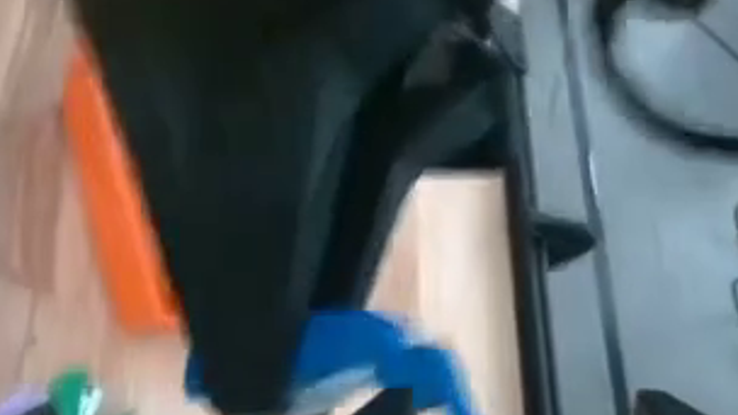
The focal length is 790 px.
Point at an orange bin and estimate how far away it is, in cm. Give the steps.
Pixel: (129, 260)
Edges: (70, 71), (153, 332)
Span in the image = sqrt((153 - 70)^2 + (332 - 71)^2) = 274 px
Actual span: about 12.9 cm
Depth = focal length * actual span / span in the image = 790 * 12.9 / 274 = 37.2 cm
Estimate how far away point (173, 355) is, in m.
0.387
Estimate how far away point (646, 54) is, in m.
3.288
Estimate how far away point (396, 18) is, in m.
0.130
